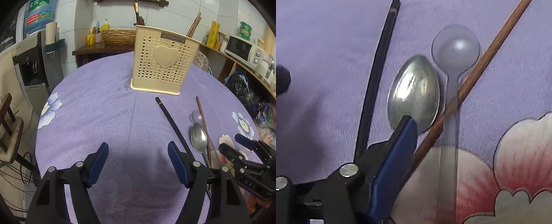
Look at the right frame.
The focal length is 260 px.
Along the camera's viewing axis, the long black chopstick at (376, 67) is 0.201 metres out.
For the single brown wooden chopstick at (481, 67) versus the spot at (330, 22), closer to the camera is the single brown wooden chopstick at (481, 67).
From the lens, the metal spoon at (414, 94) is about 0.159 metres away.
The range from the camera to the spot at (282, 151) is 0.179 metres.
The distance from the camera to the spot at (392, 71) is 0.198 metres.
The image puts the spot at (483, 30) at a depth of 0.203 metres.
Measured from the camera, the spot at (366, 165) is 0.090 metres away.
